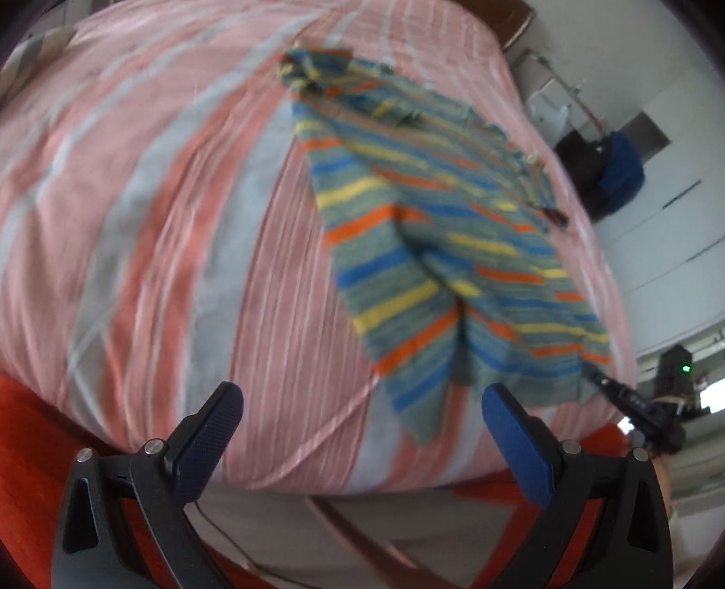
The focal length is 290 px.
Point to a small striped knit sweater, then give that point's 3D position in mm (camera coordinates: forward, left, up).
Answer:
(438, 247), at (213, -58, 36)

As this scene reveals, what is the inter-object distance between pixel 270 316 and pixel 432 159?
9.18 inches

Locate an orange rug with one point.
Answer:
(29, 437)

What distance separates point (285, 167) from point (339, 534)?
51.7 centimetres

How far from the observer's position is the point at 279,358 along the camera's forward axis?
14.8 centimetres

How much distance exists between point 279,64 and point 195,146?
0.190m

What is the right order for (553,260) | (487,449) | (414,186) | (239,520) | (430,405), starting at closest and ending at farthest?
(430,405) < (487,449) < (414,186) < (553,260) < (239,520)

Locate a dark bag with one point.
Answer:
[606, 172]

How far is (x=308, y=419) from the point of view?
14.8 cm

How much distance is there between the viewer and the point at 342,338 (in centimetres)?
16.4

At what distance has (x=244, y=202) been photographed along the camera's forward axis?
0.164 m

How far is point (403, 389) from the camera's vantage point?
169 mm

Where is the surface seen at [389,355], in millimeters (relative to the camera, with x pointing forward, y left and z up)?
(171, -16, -37)

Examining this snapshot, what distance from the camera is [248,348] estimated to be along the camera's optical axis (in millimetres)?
143

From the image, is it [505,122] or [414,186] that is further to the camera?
[505,122]

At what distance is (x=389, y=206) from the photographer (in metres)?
0.190

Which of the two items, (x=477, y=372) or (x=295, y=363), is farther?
(x=477, y=372)

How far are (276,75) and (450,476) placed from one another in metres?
0.426

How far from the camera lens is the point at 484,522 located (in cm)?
66.5

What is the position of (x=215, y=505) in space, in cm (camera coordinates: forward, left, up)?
(45.3, 33.1, -47.1)
